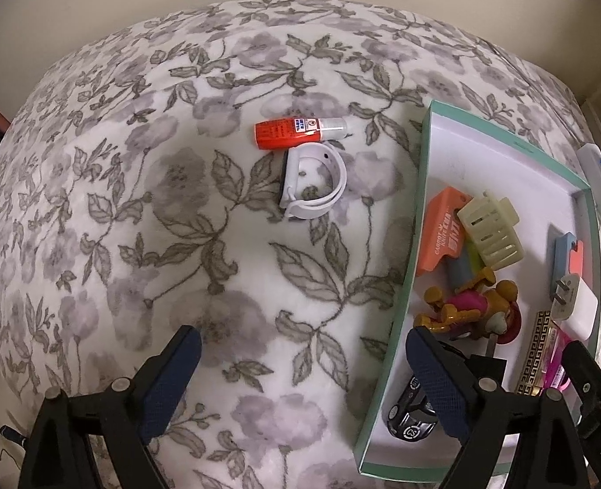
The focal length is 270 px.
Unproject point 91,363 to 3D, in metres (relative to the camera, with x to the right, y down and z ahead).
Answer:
(-0.191, 0.105, 0.172)

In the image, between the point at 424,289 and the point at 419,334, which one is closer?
the point at 419,334

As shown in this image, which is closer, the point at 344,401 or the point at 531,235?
the point at 344,401

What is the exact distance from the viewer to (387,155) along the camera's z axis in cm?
21.0

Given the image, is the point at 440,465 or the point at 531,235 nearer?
the point at 440,465

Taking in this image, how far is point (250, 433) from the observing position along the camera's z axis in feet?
0.513

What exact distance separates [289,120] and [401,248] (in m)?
0.133

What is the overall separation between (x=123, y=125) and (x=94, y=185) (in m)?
0.078

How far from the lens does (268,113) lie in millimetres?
228

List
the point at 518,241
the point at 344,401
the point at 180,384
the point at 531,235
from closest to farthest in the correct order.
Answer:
1. the point at 180,384
2. the point at 518,241
3. the point at 344,401
4. the point at 531,235

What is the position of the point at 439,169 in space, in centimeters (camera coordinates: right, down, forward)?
(11.8, -6.5, 20.2)

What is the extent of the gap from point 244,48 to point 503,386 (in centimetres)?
43.6

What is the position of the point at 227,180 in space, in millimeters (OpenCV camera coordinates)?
(-59, -52, 210)

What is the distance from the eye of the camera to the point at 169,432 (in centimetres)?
15.6

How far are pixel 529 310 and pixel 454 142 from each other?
16.7 centimetres

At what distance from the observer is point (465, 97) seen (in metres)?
0.229

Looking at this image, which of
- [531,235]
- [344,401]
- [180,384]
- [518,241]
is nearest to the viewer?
[180,384]

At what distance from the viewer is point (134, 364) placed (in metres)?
0.172

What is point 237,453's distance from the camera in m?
0.151

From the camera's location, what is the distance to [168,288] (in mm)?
189

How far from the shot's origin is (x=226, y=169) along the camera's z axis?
0.214 m

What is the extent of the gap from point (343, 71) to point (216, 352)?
11.31 inches

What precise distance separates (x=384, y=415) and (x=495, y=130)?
261 millimetres
